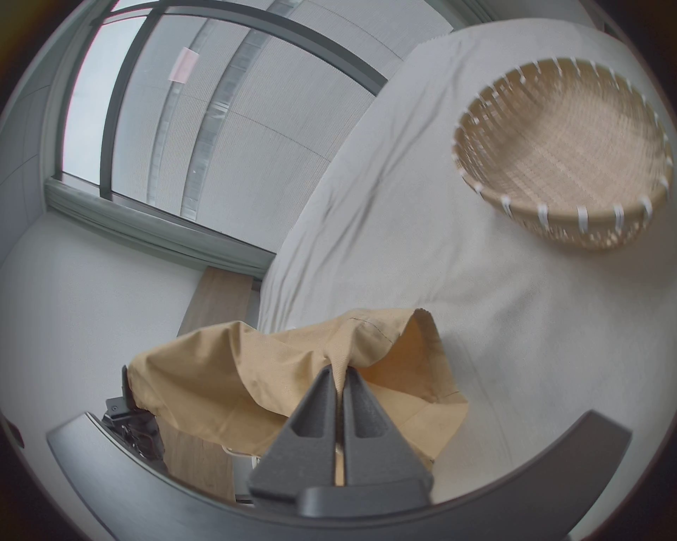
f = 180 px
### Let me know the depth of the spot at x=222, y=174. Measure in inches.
Estimated at 39.1 inches.

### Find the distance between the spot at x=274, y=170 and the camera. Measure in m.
About 1.054 metres from the camera.

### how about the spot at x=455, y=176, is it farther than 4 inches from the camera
yes

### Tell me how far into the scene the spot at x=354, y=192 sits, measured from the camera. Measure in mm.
Roughly 540 millimetres from the viewpoint.

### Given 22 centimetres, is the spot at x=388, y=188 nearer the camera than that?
no

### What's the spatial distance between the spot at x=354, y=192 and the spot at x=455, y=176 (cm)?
Looks like 33.8 centimetres.

